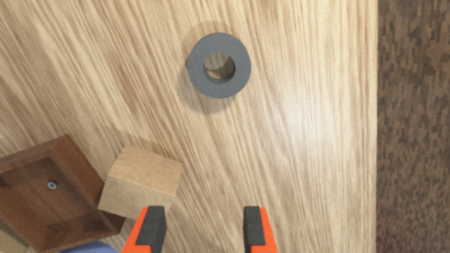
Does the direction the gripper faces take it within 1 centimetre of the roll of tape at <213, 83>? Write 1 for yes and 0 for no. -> 0
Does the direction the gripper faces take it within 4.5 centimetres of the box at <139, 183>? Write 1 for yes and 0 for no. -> 0
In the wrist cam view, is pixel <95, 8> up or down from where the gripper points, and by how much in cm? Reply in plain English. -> Offset is 9.3 centimetres up.
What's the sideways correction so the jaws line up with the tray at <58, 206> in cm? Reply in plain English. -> Roughly 22.0 centimetres to the left for the tray.
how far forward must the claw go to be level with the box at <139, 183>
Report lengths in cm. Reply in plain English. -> Roughly 11.9 centimetres.
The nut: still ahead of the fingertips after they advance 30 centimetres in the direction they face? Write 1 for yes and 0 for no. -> 0
